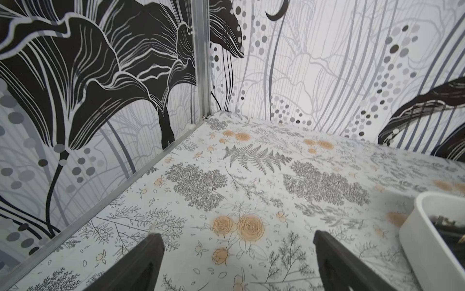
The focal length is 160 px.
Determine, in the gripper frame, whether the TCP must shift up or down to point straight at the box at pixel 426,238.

down

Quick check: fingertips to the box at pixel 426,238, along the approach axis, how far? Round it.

5 centimetres

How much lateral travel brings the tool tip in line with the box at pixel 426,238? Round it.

right 20 centimetres

